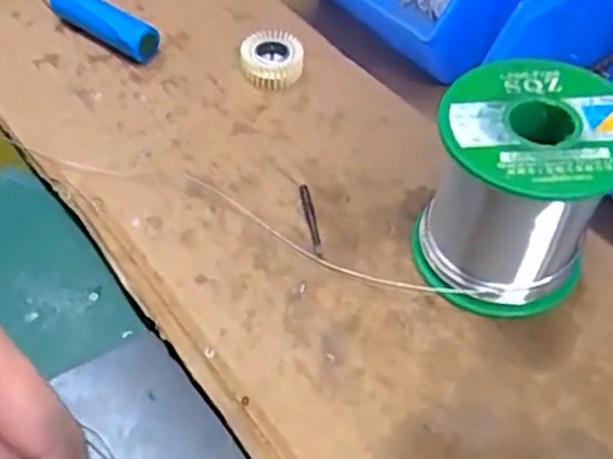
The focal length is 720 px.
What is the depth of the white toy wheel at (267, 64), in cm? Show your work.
Opposite edges: (239, 60), (304, 60)
Real size ≈ 3.3 cm
Size in the image = 304 - 239 = 65 px
Depth = focal length · real size / size in the image = 720 · 3.3 / 65 = 36.6 cm
